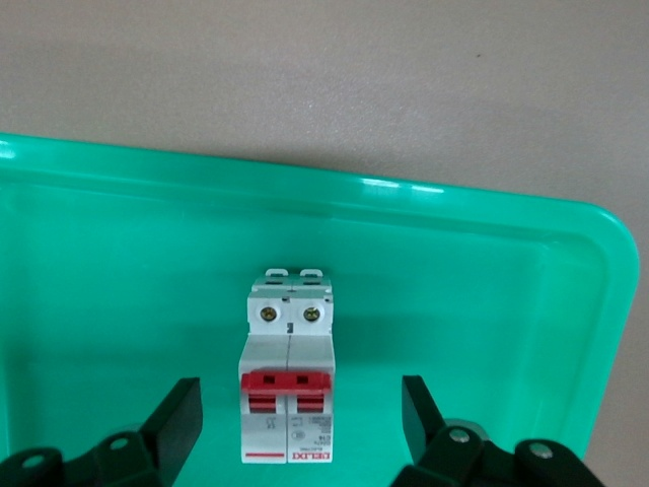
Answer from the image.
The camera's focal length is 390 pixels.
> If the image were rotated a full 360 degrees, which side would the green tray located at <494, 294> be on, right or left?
right
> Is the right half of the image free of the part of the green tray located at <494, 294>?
no
